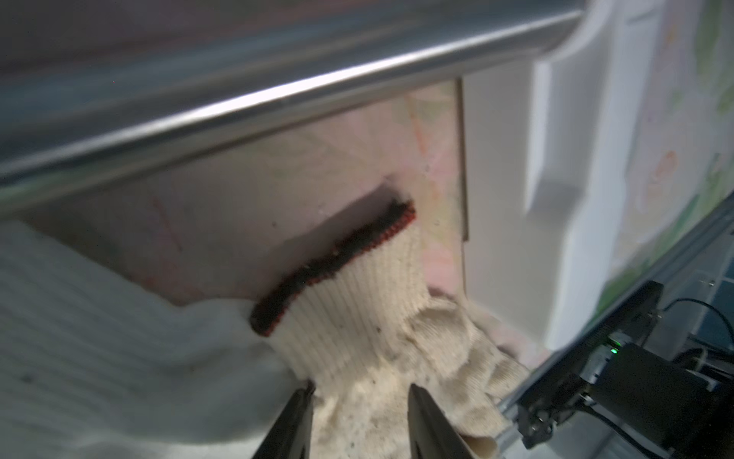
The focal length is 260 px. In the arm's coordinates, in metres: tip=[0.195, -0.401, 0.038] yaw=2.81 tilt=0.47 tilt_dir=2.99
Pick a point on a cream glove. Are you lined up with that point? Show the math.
Cream glove: pixel (353, 321)
Spot straight below the gripper: (348, 371)
Gap right in the picture ~ 0.003 m
Gap up in the picture ~ 0.021 m
Picture right, in the arm's axes = (cos(yaw), sin(yaw)) = (cos(2.81), sin(2.81)) = (-0.946, 0.326)
Picture up, in the arm's axes = (-sin(yaw), cos(yaw)) = (-0.326, -0.946)
Move = gap right * picture right + gap up * picture up = 0.003 * (-0.946, 0.326) + 0.021 * (-0.326, -0.946) = (-0.010, -0.019) m
Target = tip + move = (0.195, -0.401) + (-0.010, -0.019) = (0.185, -0.420) m
Distance to move = sqrt((-0.010)**2 + (-0.019)**2) = 0.021 m
Lined up (within 0.02 m)? 0.021 >= 0.02, so no
